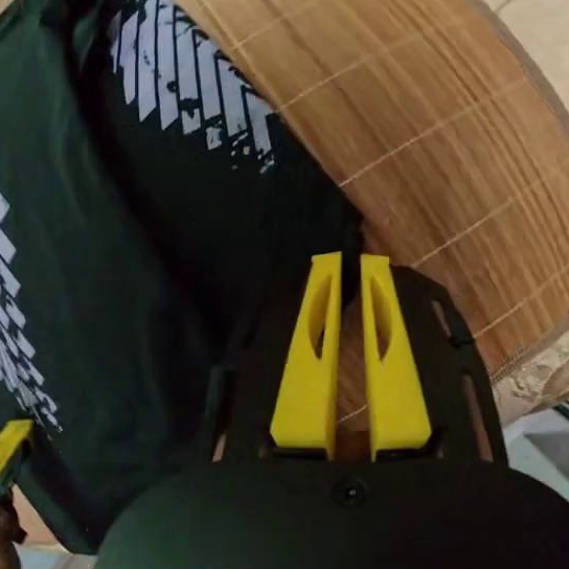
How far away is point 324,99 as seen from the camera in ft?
0.70

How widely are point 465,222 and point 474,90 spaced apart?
0.12 m

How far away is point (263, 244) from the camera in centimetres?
23.5

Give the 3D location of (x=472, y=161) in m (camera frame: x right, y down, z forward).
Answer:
(0.150, -0.103, 0.191)

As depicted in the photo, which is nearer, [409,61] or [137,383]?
[409,61]

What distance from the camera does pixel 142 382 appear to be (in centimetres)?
27.1

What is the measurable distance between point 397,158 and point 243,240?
5.59 inches

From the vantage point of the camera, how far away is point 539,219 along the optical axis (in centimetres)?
18.3

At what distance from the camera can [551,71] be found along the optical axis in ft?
0.48

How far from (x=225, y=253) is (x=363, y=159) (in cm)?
13.6

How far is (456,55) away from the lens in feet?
0.58

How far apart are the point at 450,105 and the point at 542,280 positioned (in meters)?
0.18

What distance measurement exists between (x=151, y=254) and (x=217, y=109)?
13.8 cm

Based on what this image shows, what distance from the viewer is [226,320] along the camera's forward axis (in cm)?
24.4

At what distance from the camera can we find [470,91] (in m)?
0.18

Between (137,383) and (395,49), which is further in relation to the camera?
(137,383)

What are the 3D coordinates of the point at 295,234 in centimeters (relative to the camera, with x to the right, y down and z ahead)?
(0.8, -3.9, 22.9)

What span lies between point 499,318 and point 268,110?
27.0 cm

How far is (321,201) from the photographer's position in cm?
22.2

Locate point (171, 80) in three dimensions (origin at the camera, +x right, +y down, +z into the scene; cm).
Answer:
(-12.0, -19.0, 23.5)
